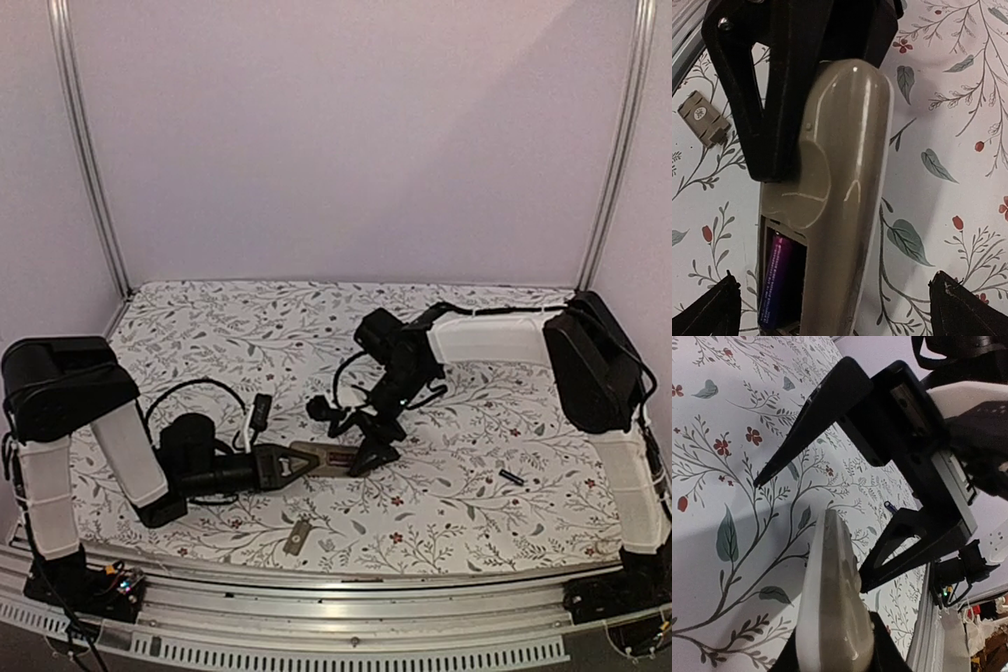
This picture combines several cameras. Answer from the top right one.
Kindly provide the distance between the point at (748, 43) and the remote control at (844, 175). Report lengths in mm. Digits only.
70

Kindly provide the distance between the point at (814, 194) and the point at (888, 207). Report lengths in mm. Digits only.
66

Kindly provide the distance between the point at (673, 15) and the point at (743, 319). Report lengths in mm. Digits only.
341

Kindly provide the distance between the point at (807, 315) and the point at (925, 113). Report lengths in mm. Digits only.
126

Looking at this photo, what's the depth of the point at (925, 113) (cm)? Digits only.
14

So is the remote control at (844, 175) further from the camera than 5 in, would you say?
No.

